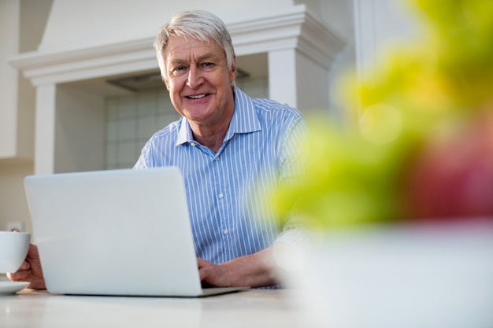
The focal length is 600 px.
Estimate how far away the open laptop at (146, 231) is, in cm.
93.3
